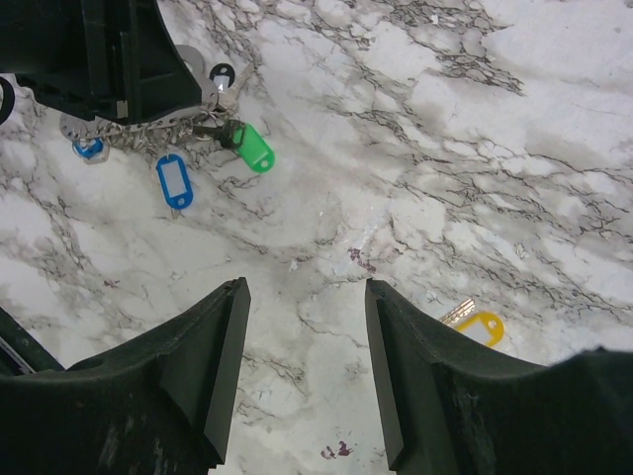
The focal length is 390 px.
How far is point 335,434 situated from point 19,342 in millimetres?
275

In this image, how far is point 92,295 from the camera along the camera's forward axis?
1.036 feet

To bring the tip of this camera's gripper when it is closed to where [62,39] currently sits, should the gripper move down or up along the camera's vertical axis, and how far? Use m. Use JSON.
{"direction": "up", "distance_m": 0.116}

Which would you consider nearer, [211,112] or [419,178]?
[419,178]

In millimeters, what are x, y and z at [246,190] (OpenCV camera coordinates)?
(-58, -39, 307)

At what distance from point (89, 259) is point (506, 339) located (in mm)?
328

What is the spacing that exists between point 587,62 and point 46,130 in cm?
45.1

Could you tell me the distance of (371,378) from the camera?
0.885 ft

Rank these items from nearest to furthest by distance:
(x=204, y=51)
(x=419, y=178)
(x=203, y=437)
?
1. (x=203, y=437)
2. (x=419, y=178)
3. (x=204, y=51)

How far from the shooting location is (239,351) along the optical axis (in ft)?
0.45

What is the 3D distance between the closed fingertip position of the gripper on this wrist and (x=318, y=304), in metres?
0.14

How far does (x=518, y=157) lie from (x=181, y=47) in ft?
0.96

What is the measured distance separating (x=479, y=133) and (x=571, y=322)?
14.5 centimetres

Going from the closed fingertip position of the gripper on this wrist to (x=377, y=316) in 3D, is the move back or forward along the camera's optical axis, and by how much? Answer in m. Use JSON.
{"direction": "back", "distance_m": 0.026}

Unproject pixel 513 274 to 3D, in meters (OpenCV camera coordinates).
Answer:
(0.134, 0.024, 0.265)

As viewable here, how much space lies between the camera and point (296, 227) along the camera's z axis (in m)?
0.30

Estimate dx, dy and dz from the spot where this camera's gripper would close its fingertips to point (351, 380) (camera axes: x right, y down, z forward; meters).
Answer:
(0.028, 0.079, 0.123)

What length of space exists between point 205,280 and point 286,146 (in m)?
0.12

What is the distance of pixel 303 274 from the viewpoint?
289mm

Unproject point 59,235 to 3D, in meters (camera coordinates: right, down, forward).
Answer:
(-0.224, -0.005, 0.330)

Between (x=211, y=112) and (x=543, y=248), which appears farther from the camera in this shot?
(x=211, y=112)

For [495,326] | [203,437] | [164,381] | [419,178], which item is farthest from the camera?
[419,178]

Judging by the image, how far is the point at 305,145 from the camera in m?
0.30

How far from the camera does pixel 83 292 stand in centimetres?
31.8

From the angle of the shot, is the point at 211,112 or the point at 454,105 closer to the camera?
the point at 454,105

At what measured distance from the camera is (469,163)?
282mm

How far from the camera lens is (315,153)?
0.30 meters
